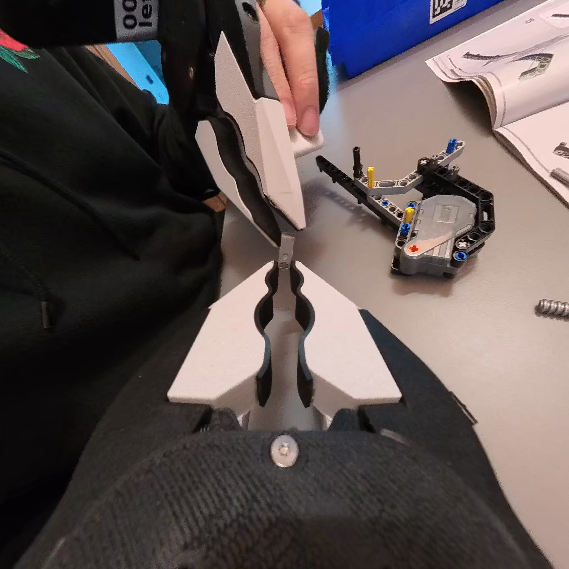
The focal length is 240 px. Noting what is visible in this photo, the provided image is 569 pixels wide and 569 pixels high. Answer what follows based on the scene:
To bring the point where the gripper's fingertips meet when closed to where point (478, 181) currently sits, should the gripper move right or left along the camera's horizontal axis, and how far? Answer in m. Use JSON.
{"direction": "right", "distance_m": 0.151}

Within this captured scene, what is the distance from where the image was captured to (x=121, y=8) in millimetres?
132

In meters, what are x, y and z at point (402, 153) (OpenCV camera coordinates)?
(0.117, -0.130, 0.237)

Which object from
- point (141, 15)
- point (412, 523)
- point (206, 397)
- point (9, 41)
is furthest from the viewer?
point (9, 41)

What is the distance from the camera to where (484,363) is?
129mm

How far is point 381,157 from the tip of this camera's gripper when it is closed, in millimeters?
181

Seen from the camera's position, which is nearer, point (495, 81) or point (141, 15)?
point (141, 15)

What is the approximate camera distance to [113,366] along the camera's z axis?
0.555 ft

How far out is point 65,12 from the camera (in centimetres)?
11.7

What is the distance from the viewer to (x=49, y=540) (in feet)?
0.135

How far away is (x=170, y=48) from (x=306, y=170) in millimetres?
174

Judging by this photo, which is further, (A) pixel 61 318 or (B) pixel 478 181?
(B) pixel 478 181

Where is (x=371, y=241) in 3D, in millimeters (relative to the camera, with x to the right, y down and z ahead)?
(73, -36, 200)

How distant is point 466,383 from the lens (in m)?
0.128

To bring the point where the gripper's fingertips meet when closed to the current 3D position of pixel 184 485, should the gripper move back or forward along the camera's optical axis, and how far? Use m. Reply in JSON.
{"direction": "back", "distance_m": 0.108}

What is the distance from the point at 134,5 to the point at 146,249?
0.516 ft

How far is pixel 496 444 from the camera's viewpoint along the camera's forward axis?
0.112 meters

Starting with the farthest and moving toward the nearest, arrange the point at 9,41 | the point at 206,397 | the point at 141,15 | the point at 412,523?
1. the point at 9,41
2. the point at 141,15
3. the point at 206,397
4. the point at 412,523

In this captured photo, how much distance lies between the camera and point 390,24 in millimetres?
312

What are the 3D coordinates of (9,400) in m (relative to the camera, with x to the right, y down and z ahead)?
(-0.146, 0.062, 0.127)

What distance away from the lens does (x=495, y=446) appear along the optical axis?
0.367ft

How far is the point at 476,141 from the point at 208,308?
261mm

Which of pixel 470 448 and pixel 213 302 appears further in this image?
pixel 213 302

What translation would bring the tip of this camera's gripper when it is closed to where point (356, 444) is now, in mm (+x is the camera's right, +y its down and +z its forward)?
(15, 48, -102)

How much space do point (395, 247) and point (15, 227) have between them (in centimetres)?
24.0

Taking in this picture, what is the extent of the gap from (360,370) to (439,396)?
0.068 feet

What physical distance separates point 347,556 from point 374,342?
52mm
